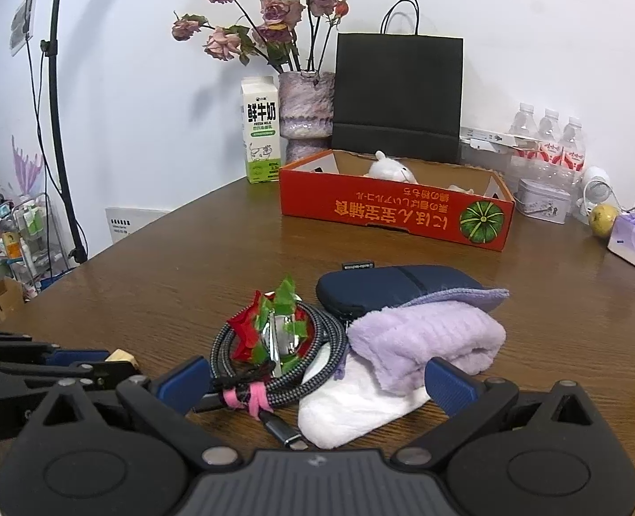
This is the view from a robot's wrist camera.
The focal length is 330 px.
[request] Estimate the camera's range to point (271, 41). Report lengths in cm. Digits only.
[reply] 53.5
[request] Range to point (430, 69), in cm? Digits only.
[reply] 52.1
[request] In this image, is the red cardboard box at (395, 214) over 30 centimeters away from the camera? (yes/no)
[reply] Yes.
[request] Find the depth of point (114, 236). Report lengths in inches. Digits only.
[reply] 46.9
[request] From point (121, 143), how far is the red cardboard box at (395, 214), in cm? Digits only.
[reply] 104.8
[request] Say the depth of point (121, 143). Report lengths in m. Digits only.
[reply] 0.990
